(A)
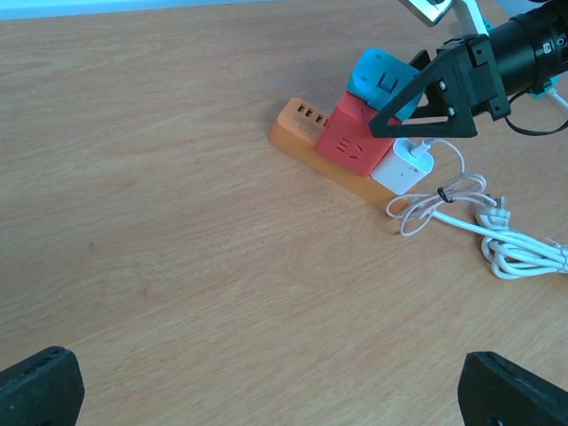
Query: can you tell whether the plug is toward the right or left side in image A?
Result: right
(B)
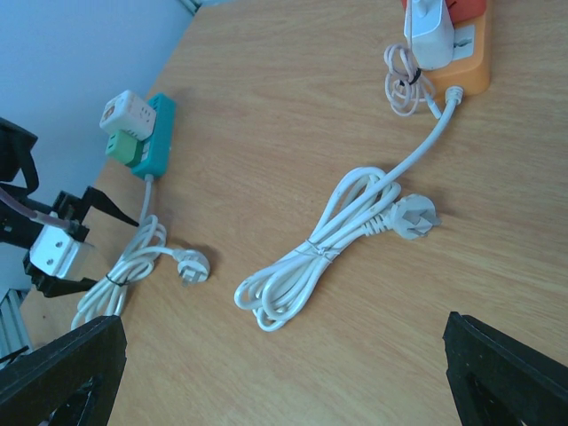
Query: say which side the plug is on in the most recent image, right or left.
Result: right
